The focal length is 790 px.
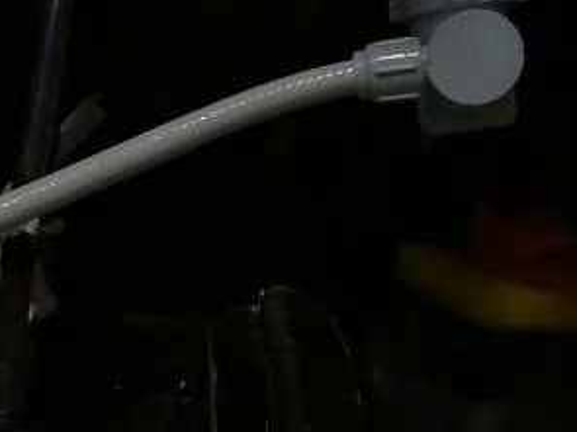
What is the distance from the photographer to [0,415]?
13.69 inches

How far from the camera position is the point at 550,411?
39.6 centimetres

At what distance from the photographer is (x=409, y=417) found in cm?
40.5

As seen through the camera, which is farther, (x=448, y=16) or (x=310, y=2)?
(x=310, y=2)

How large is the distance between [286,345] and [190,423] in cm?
1.3

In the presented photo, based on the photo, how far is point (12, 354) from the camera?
0.307m

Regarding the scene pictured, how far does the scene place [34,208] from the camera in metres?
0.234

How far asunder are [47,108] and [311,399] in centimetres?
27.1

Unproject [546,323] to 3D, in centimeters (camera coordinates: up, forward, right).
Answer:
(-4.9, 38.0, 11.8)

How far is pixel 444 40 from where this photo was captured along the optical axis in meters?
0.242

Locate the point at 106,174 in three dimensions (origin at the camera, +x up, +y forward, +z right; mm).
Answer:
(13, 238, -56)

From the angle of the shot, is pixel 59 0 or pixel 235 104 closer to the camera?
pixel 235 104

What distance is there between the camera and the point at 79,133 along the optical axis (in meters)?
0.353

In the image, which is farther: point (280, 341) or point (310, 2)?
point (310, 2)

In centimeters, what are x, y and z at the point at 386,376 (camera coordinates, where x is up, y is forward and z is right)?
(-8.2, 41.3, 4.9)

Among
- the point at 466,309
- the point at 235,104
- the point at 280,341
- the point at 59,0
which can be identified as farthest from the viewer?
the point at 466,309

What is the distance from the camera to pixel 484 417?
0.391 meters

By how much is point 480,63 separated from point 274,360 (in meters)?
0.177

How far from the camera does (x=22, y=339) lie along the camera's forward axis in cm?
30.9

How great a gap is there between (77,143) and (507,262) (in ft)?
0.679

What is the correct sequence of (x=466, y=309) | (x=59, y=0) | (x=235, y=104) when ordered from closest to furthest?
(x=235, y=104) < (x=59, y=0) < (x=466, y=309)

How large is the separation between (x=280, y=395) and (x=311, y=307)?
1.7 centimetres

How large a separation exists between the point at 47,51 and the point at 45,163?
0.156 feet
